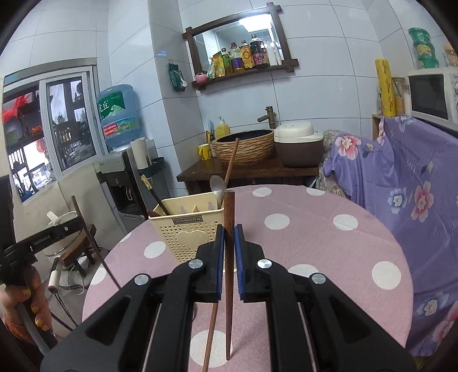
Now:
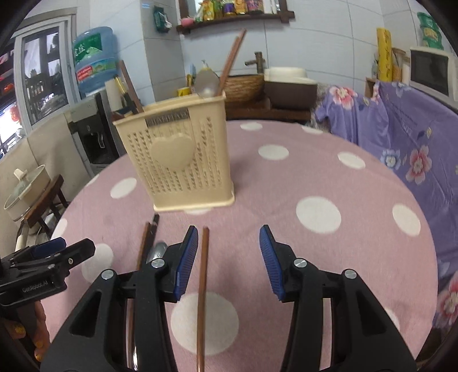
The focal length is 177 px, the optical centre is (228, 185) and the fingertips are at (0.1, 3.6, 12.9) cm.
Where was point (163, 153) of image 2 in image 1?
[186, 239]
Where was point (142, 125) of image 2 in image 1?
[170, 222]
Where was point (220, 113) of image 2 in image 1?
[223, 218]
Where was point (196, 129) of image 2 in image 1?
[208, 227]
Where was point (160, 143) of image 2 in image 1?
[184, 234]
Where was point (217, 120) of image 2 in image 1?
[222, 223]
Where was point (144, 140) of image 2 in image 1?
[172, 231]
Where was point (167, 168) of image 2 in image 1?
[190, 248]
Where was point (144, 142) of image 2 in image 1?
[172, 232]
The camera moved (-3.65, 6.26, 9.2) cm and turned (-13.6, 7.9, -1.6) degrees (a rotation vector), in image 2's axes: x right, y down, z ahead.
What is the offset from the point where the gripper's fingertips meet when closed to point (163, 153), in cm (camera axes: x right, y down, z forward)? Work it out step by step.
In image 1: (186, 239)
Lens distortion: too large to triangulate
Depth ≈ 20.3 cm
Right of the camera ≈ -8.0 cm
Down from the camera ≈ -3.9 cm
Offset = (right, down, depth) − fingertips = (-8.0, -3.9, 20.3) − (0.1, 3.6, 12.9) = (-8.1, -7.5, 7.4) cm
Would closing now pinch that exact spot? no
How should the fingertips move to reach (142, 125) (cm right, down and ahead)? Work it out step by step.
In image 1: (170, 222)
Lens distortion: too large to triangulate
Depth ≈ 17.8 cm
Right of the camera ≈ -9.9 cm
Down from the camera ≈ -6.9 cm
Offset = (right, down, depth) − fingertips = (-9.9, -6.9, 17.8) − (0.1, 3.6, 12.9) = (-10.0, -10.5, 4.9) cm
Would closing now pinch that exact spot? no
